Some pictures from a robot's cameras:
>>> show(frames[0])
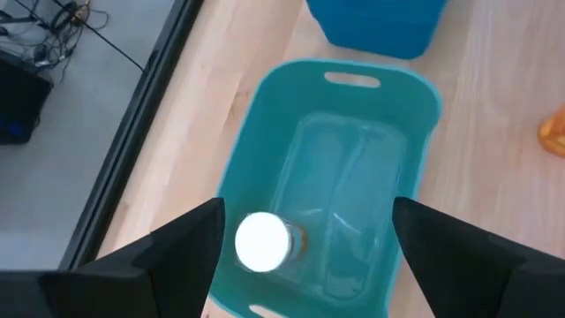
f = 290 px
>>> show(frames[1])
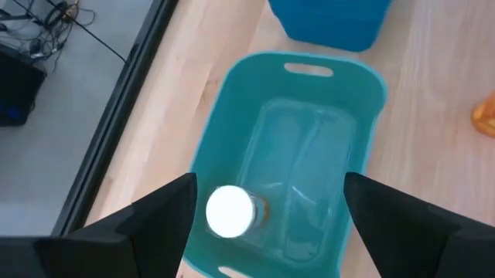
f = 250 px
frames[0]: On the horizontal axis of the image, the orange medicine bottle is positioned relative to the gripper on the right.
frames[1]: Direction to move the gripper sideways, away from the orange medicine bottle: left.
